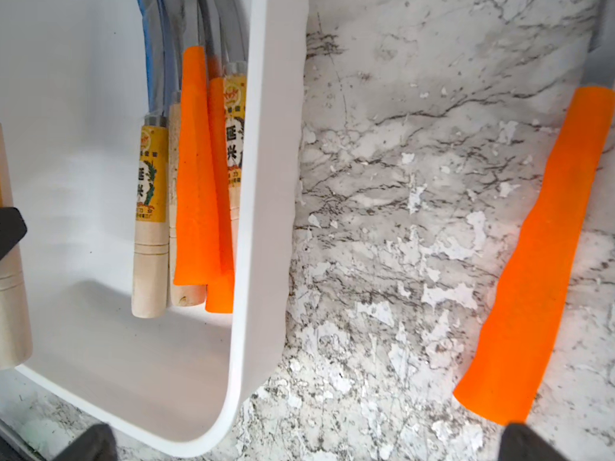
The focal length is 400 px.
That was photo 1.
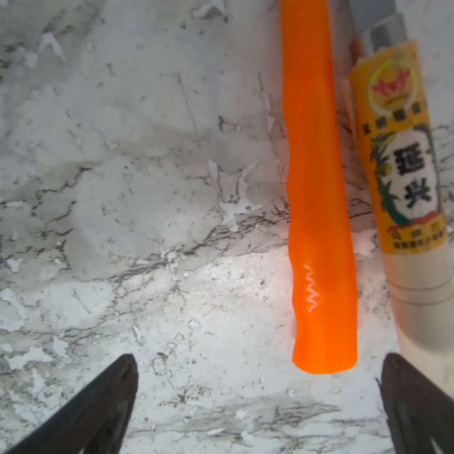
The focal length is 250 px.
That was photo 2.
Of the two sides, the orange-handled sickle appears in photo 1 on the right.
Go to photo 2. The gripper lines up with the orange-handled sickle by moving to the right.
